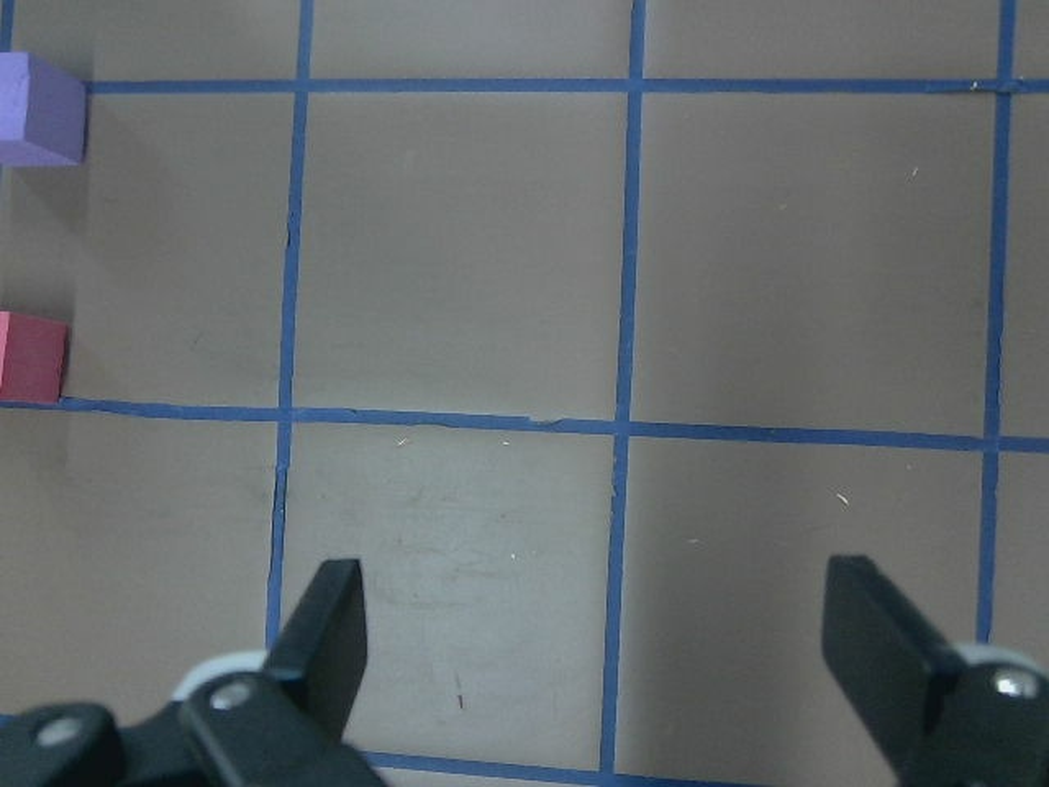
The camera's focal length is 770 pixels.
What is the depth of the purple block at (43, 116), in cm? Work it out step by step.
Physical size ≈ 7.1 cm
Opposite edges: (43, 61), (43, 164)
Apparent size = 164 − 61 = 103 px
Depth = focal length × physical size ÷ apparent size = 770 × 7.1 ÷ 103 = 53.1 cm
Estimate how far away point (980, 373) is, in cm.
50.4
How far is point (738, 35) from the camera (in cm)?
52.5
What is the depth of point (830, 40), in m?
0.519
